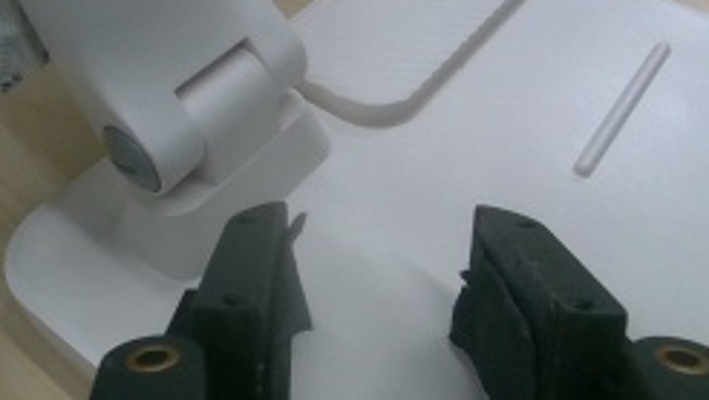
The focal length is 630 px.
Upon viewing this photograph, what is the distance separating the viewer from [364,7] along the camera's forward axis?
0.165m

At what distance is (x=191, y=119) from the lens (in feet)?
0.335

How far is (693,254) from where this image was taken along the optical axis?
12.6cm

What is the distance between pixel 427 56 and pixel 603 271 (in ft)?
0.211

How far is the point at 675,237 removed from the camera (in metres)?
0.129

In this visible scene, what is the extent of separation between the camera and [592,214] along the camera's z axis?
0.430ft

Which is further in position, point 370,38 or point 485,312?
point 370,38

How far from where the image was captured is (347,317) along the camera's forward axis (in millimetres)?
113

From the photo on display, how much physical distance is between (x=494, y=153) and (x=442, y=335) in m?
0.047

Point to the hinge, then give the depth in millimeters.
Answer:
(188, 116), 102 millimeters

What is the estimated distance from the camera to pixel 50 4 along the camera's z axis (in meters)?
0.086

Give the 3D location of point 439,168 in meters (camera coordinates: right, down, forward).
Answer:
(0.018, -0.007, 0.136)

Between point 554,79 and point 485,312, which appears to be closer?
point 485,312

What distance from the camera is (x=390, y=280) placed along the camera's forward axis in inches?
4.67

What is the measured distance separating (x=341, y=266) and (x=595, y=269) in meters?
0.049

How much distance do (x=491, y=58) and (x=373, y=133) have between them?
40mm

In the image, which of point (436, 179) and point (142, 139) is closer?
point (142, 139)

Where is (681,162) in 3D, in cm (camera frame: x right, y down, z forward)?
(7.2, -0.8, 14.2)
